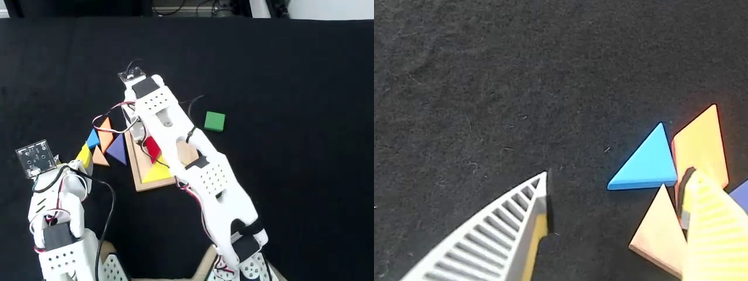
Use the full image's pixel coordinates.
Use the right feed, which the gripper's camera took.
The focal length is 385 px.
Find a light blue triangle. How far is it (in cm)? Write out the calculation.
Pixel: (645, 165)
Opposite edges: (632, 154), (670, 186)
Apparent size = sqrt((670 - 632)^2 + (186 - 154)^2) = 50 px
Actual size ≈ 2.3 cm
Depth = focal length * actual size / apparent size = 385 * 2.3 / 50 = 17.7 cm
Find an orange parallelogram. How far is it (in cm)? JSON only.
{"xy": [703, 146], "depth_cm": 19.7}
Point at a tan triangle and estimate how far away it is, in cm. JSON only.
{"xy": [660, 231], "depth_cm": 17.4}
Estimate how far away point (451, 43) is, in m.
0.232
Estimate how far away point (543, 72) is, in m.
0.226
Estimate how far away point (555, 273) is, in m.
0.169
